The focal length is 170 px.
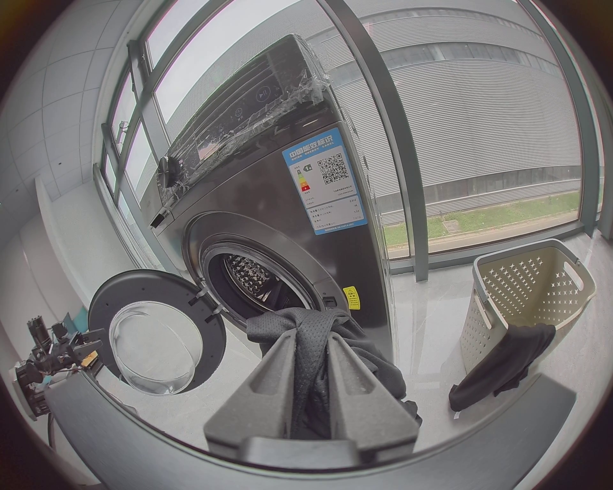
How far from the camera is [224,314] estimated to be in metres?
0.503

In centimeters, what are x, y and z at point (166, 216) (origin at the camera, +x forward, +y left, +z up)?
(32.0, 33.6, 6.8)

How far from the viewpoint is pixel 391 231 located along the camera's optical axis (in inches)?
32.12

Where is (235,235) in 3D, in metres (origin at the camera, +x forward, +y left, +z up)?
(0.283, 0.127, 0.016)

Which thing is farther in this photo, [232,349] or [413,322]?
[232,349]

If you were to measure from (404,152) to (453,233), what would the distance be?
1.745ft

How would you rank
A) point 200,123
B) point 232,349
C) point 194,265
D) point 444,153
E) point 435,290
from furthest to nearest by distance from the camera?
1. point 232,349
2. point 435,290
3. point 444,153
4. point 194,265
5. point 200,123

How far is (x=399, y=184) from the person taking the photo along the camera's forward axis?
668mm

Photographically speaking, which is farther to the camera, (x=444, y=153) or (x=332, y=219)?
(x=444, y=153)

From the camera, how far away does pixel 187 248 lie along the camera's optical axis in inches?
14.59

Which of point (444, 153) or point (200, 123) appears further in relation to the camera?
point (444, 153)

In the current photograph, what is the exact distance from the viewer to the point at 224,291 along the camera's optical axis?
1.510 ft

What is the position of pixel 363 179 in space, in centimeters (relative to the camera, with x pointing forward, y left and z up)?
(16.6, -6.1, 7.0)

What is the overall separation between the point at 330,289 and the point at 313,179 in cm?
17.6

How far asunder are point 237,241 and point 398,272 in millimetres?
881

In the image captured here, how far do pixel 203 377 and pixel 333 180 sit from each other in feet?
2.294

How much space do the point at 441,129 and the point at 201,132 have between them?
84.6cm

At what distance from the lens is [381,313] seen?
0.831ft

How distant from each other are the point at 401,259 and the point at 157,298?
3.596ft

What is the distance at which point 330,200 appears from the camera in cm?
18.4

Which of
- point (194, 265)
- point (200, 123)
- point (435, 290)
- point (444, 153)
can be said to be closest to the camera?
point (200, 123)

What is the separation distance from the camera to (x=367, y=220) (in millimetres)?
183

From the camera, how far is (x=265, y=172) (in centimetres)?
18.9
